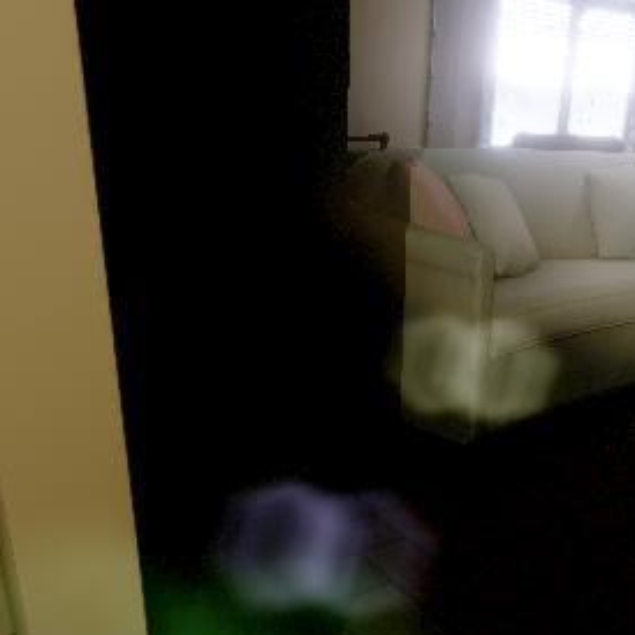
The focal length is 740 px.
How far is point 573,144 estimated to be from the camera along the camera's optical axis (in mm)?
6495

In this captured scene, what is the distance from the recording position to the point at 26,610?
3.17 feet

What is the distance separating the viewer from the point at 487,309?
210 centimetres

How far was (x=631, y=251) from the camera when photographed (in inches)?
120

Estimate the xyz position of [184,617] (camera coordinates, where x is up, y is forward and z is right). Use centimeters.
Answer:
(-49, 117, -21)

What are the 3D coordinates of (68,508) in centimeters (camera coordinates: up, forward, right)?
(-25, 97, -32)

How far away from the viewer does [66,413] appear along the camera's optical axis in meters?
0.95

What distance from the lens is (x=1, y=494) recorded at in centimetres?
94

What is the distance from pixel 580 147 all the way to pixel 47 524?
21.0 feet

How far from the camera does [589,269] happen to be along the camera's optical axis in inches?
110

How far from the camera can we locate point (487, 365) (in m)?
2.19

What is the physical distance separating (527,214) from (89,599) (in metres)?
2.36

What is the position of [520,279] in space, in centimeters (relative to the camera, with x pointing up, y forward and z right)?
(12, 258, 72)

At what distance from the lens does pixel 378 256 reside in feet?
7.66

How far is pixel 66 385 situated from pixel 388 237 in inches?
57.4

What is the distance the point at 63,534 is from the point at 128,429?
22 centimetres
